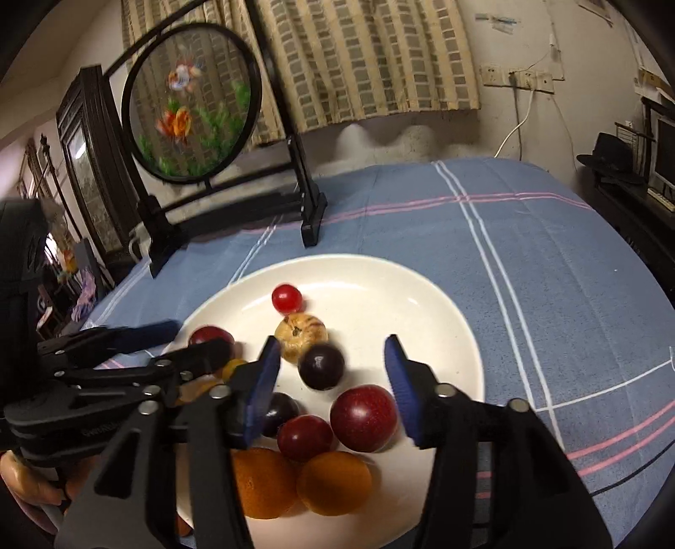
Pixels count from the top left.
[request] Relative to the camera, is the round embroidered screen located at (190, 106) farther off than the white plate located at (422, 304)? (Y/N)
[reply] Y.
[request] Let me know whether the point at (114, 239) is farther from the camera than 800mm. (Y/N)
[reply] Y.
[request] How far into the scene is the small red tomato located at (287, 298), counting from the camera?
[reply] 22.8cm.
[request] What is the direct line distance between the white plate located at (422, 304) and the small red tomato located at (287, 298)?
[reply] 11.6cm.
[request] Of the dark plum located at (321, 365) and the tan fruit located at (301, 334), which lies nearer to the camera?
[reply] The dark plum.
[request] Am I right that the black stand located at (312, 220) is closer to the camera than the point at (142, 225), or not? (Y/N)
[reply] Y.
